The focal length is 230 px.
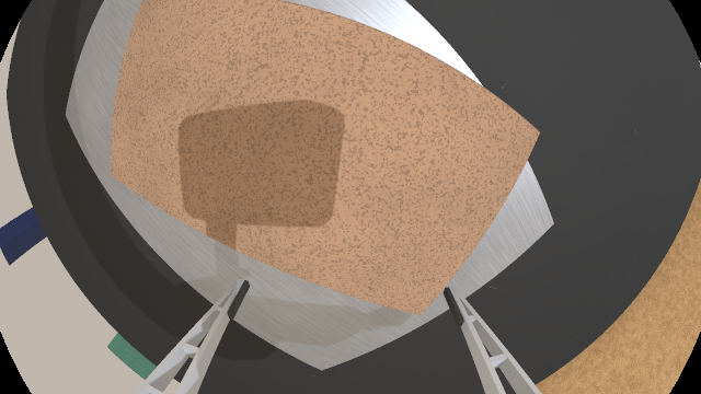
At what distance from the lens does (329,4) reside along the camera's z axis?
7.4cm

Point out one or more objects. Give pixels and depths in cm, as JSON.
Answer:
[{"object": "box", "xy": [313, 143], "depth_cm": 7.7}]

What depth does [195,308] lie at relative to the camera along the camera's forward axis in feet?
0.486

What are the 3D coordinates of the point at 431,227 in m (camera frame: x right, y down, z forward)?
(0.031, 0.012, 0.087)

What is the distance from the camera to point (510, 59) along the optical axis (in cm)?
7.7

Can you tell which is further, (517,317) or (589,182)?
(517,317)

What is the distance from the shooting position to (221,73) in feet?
0.223

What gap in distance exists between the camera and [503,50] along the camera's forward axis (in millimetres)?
76

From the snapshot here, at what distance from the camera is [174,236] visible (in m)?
0.121

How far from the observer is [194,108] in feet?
0.239

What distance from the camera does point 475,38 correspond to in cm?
7.6

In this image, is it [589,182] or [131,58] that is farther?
[589,182]

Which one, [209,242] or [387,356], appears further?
[387,356]

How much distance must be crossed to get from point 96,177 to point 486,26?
11.00 inches

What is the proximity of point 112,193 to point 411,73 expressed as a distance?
0.212m

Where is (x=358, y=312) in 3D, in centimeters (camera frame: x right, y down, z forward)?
(0.5, 7.2, 13.4)

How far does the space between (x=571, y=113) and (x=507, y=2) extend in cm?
6.8

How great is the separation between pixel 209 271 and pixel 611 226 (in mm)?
314
